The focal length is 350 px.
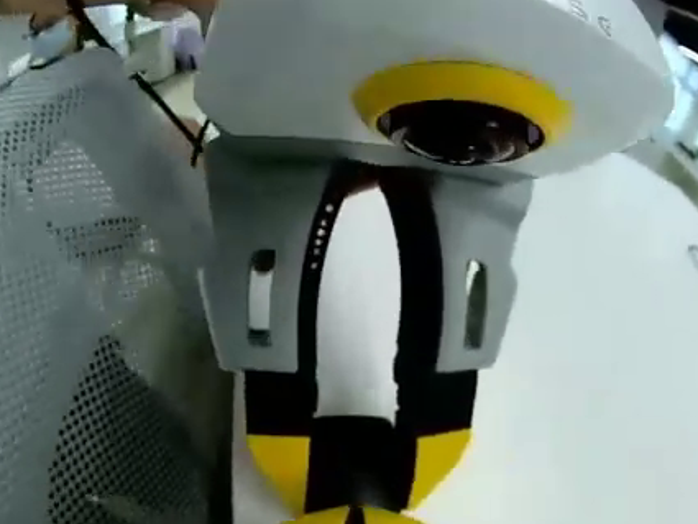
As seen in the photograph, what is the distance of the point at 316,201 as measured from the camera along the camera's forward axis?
0.270 feet

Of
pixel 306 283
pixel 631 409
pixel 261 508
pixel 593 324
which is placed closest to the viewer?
pixel 306 283

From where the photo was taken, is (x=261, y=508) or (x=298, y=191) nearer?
(x=298, y=191)

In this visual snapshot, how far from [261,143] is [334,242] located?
0.555 ft

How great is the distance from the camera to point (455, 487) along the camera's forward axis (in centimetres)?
13.2

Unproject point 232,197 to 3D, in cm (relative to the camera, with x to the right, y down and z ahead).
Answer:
(-2.8, -1.6, 8.1)

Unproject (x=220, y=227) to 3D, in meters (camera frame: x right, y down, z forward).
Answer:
(-0.032, -0.010, 0.083)

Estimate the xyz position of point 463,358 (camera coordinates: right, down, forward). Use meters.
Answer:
(0.036, 0.029, 0.100)

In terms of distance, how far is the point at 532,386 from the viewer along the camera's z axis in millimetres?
175

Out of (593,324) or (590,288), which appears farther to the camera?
(590,288)

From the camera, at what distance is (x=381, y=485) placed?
116 millimetres

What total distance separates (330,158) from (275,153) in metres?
0.013

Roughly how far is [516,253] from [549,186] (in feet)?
0.596

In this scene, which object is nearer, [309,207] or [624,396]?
[309,207]

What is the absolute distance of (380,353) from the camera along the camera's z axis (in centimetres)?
18.0

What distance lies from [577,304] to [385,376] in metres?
0.176

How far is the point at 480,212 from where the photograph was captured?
0.296 ft

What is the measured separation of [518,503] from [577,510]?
43mm

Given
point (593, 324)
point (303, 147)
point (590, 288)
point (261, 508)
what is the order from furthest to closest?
1. point (590, 288)
2. point (593, 324)
3. point (261, 508)
4. point (303, 147)

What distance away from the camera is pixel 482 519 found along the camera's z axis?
120 mm

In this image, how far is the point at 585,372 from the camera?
0.614 ft

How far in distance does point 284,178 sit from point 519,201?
63mm

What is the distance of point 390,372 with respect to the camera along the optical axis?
173 millimetres
